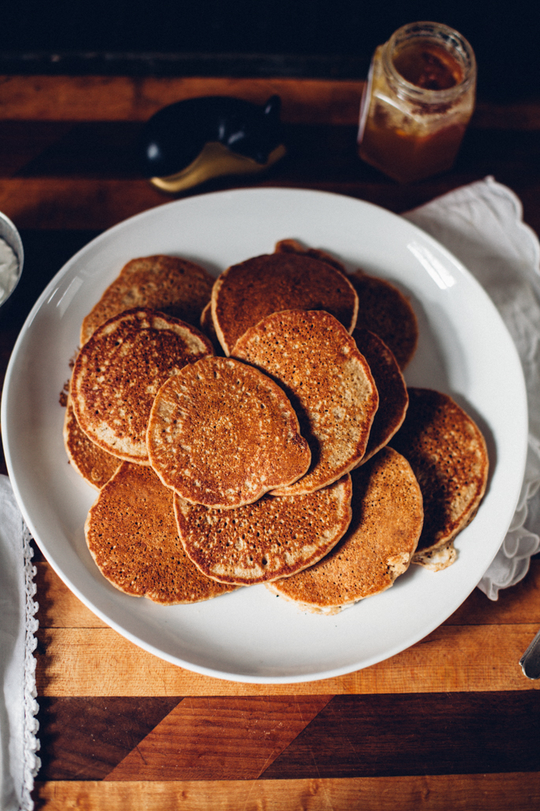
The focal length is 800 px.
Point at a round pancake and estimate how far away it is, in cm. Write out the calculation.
Pixel: (317, 387)
Endpoints: (286, 310), (348, 470)
Size in pixels = sqrt((348 - 286)^2 + (470 - 310)^2) = 172 px
Actual size: about 9.1 cm
Distance = focal length * actual size / size in pixels = 800 * 9.1 / 172 = 42.3 cm
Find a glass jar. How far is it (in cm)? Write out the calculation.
Pixel: (417, 102)
Endpoints: (396, 179), (439, 24)
Size in pixels = sqrt((439 - 396)^2 + (179 - 24)^2) = 161 px
Actual size: about 10.0 cm
Distance = focal length * actual size / size in pixels = 800 * 10.0 / 161 = 49.7 cm
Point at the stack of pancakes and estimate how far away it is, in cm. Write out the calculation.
Pixel: (265, 434)
Endpoints: (74, 375), (479, 498)
Size in pixels = sqrt((479 - 74)^2 + (498 - 375)^2) = 423 px
Actual size: about 22.5 cm
Distance = focal length * actual size / size in pixels = 800 * 22.5 / 423 = 42.6 cm
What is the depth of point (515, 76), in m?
0.573
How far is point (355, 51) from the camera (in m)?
0.571
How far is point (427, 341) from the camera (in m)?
0.483
